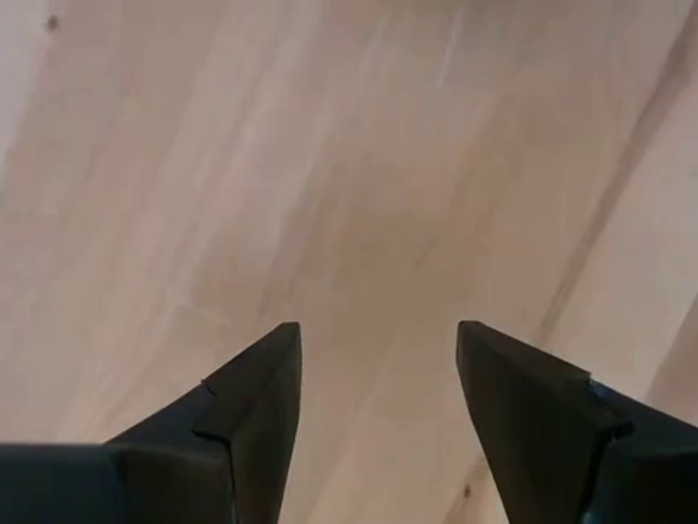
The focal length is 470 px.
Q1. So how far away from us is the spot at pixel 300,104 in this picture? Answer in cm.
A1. 15.4

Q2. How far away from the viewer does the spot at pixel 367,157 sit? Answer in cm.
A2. 15.7

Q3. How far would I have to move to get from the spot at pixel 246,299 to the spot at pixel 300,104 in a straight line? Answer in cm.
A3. 6.7

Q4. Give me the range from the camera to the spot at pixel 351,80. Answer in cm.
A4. 15.4

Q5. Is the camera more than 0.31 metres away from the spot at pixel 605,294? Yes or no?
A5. No.

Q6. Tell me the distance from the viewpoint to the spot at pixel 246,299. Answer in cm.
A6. 15.9

